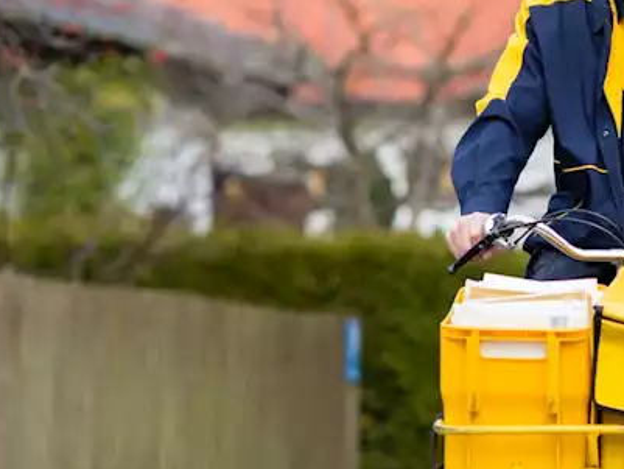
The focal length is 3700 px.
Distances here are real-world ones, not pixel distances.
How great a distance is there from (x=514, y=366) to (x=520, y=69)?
944 millimetres

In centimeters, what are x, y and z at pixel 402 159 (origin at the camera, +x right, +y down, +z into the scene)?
(72, -60, 2969)

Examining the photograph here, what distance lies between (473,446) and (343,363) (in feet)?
43.3

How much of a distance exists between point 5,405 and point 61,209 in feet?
34.0

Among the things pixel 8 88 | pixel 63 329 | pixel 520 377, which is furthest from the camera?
pixel 8 88

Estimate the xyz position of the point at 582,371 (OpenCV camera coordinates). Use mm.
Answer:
(589, 298, 8045)

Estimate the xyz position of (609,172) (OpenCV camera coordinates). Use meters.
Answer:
(0.69, -0.15, 8.59)

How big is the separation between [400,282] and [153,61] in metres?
3.28

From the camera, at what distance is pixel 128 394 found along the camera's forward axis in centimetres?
1870

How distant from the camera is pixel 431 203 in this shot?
29.2m

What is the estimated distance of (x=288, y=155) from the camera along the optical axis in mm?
29414

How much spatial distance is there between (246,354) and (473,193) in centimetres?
1156

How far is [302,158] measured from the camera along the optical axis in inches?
1162

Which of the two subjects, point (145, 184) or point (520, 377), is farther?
point (145, 184)

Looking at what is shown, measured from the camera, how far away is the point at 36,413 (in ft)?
58.2

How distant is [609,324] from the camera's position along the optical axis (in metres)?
8.06

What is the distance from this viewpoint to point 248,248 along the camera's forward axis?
2262 centimetres

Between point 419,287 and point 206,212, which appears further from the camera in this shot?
point 206,212

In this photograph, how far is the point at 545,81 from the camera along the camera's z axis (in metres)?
8.68

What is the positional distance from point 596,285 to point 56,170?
19637 millimetres

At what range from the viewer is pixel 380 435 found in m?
22.6

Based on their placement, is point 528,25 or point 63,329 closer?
point 528,25

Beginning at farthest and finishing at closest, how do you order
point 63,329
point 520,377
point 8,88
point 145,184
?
1. point 145,184
2. point 8,88
3. point 63,329
4. point 520,377
